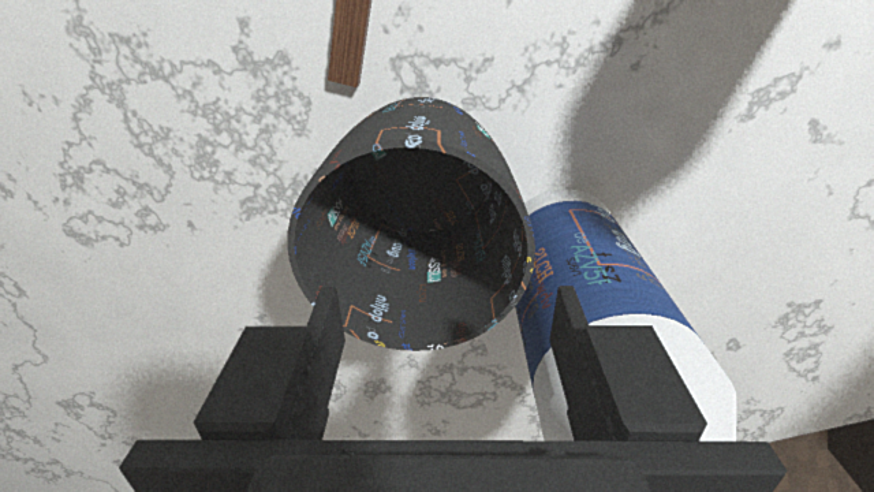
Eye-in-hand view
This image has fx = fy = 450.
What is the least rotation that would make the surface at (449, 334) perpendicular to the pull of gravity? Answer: ~89°
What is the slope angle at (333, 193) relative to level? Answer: ~85°
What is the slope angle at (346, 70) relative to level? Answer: ~0°
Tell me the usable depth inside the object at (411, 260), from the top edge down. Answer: ~3 inches
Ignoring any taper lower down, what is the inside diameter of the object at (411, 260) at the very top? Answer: ~3 inches
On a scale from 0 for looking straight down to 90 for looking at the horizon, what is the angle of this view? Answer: ~31°
